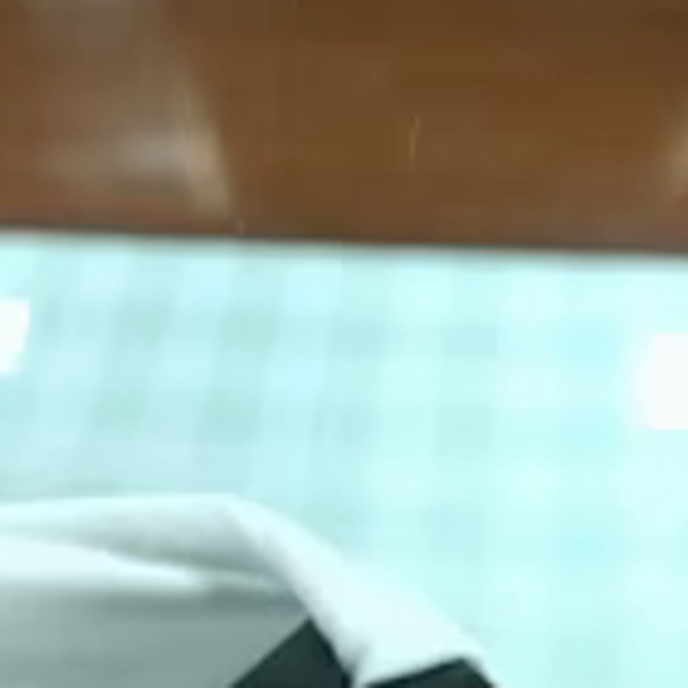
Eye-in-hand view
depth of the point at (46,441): 745mm
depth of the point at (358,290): 803mm
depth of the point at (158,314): 802mm
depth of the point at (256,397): 753mm
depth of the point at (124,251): 842mm
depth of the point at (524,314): 779mm
